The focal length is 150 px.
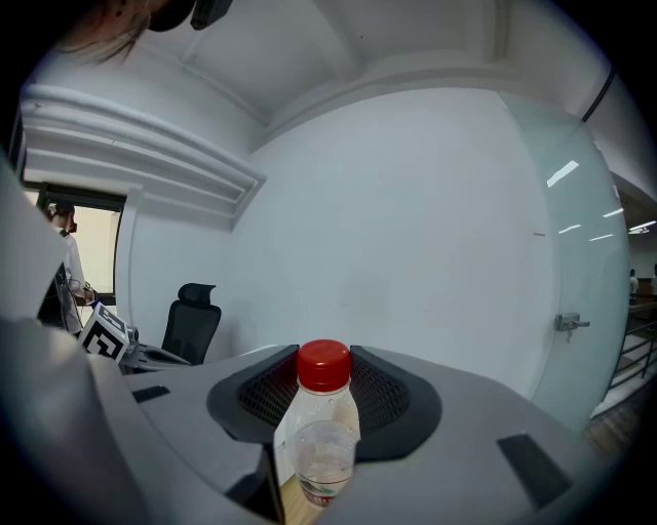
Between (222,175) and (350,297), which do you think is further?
(222,175)

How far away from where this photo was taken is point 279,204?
1140mm

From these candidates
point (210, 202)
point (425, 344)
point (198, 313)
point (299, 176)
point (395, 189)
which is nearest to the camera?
point (425, 344)

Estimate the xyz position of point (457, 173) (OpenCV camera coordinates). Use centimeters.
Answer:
(66.3, -47.9, 57.7)

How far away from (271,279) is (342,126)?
1.26 meters

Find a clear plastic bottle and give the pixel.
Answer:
[319, 431]

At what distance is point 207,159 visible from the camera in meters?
0.88

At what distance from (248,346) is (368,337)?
108.3 cm

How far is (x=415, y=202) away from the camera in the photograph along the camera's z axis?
0.69 metres

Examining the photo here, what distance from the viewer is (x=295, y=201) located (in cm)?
106.5

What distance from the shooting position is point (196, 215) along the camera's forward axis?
1.15 metres

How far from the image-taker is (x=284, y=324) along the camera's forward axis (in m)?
1.04

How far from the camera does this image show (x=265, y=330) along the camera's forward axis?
1137 millimetres

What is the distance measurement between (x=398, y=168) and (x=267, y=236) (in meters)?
1.02

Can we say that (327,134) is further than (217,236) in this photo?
No

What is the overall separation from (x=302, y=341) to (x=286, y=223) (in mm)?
834

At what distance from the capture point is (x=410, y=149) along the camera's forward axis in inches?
27.29

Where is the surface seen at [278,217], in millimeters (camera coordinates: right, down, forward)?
(-361, -386, 1133)
